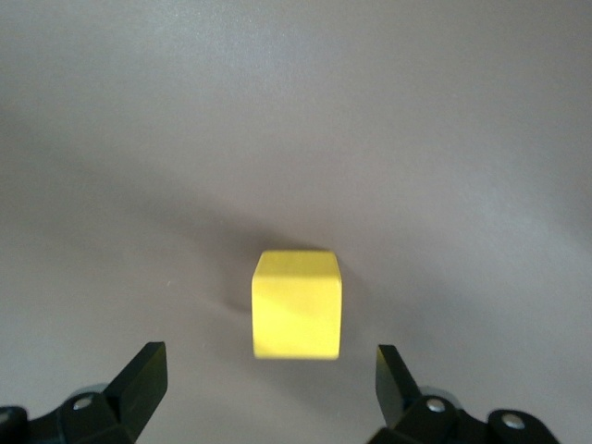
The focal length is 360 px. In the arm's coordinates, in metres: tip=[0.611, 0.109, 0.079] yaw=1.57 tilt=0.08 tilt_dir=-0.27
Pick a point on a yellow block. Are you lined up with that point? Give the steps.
Yellow block: pixel (297, 284)
Going straight down, the gripper lands at: (279, 319)
Error right in the image ≈ 0.010 m
Error up in the image ≈ 0.021 m
Image right, in the arm's axes = (cos(yaw), sin(yaw)) = (cos(1.57), sin(1.57)) = (0.001, 1.000)
Image up, in the arm's axes = (-sin(yaw), cos(yaw)) = (-1.000, 0.001)
Move = error right * image right + error up * image up = 0.010 * (0.001, 1.000) + 0.021 * (-1.000, 0.001) = (-0.021, 0.010) m
Goal = tip + move = (0.611, 0.109) + (-0.021, 0.010) = (0.590, 0.119) m
Distance to move = sqrt((-0.021)^2 + 0.010^2) = 0.023 m
Lined up (within 0.02 m)? 0.023 >= 0.02, so no
